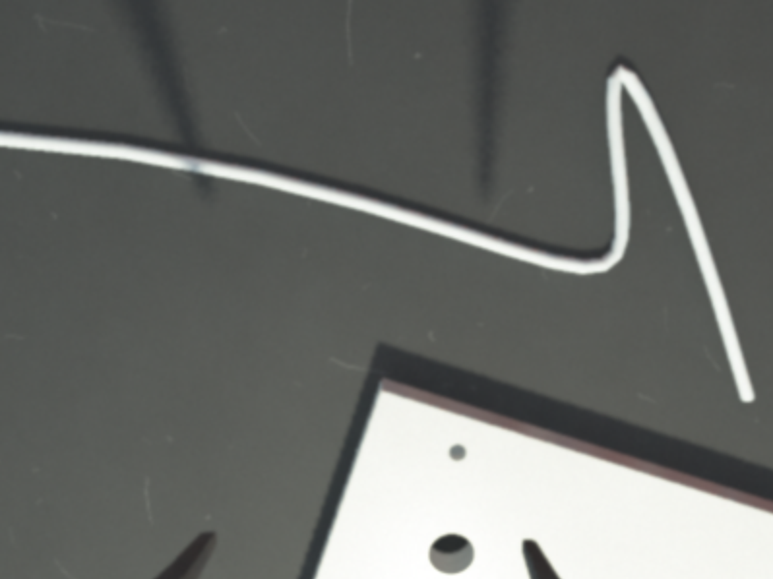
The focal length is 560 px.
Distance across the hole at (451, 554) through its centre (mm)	19
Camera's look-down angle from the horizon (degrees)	81
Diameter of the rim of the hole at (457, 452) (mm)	7
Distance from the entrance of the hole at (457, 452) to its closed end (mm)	5
